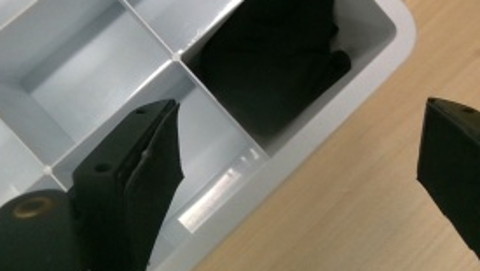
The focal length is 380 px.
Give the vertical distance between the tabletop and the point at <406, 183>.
Measured up from the tabletop, the point at <406, 183> is at 0.0 cm.

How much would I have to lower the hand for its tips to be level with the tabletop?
The fingertips are 11.4 cm off the tabletop.

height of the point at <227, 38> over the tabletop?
Relative to the tabletop, the height of the point at <227, 38> is 4.4 cm.

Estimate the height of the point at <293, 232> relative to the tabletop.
Relative to the tabletop, the height of the point at <293, 232> is 0.0 cm.

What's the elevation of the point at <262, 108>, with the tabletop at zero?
Measured up from the tabletop, the point at <262, 108> is at 3.6 cm.

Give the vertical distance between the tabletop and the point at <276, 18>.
Measured up from the tabletop, the point at <276, 18> is at 5.1 cm.

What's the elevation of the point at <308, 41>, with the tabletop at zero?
Measured up from the tabletop, the point at <308, 41> is at 5.2 cm.

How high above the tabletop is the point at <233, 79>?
Measured up from the tabletop, the point at <233, 79> is at 3.7 cm.

